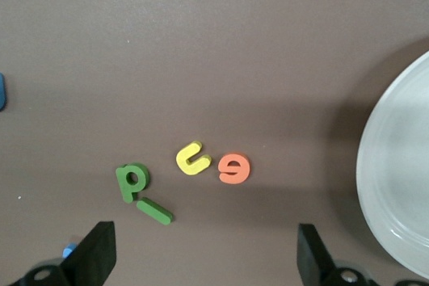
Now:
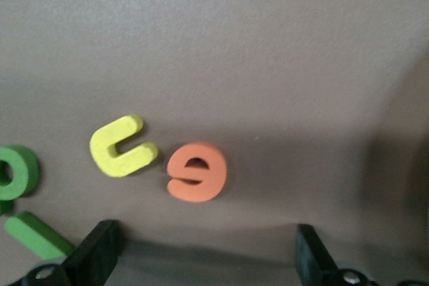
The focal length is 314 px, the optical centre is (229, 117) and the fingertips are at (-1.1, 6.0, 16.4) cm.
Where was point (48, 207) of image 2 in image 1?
[156, 194]
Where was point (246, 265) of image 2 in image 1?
[266, 215]
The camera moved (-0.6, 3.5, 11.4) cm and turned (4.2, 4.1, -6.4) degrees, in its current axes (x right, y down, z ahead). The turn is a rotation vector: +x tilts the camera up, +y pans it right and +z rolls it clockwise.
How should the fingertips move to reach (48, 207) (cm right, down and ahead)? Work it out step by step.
Same point in image 1: (156, 194)
Lens distortion: small
Corrected for the turn = (156, 194) rotated by (-4.2, -4.1, 6.4) degrees = (120, 210)
Parallax in x = 120 - 48 = 72 px
Pixels from centre = 120 - 229 = -109 px
Depth = (focal length * move right - pixels from centre * move ahead) / parallax = (314 * (-0.6) - (-109) * 11.4) / 72 = (-188.4 - (-1242.6)) / 72 = 1054.2 / 72 = 14.6 cm
Right of the camera = (x - centre x) * depth / focal length = (48 - 229) * 14.6 / 314 = -8.4 cm
Down from the camera = (y - centre y) * depth / focal length = (207 - 117) * 14.6 / 314 = 4.2 cm
From the fingertips = (right, down, depth) - fingertips = (-8.4, 4.2, 14.6) - (-1.1, 6.0, 16.4) = (-7.3, -1.8, -1.8) cm
If I closed now, would that point be between the fingertips? no
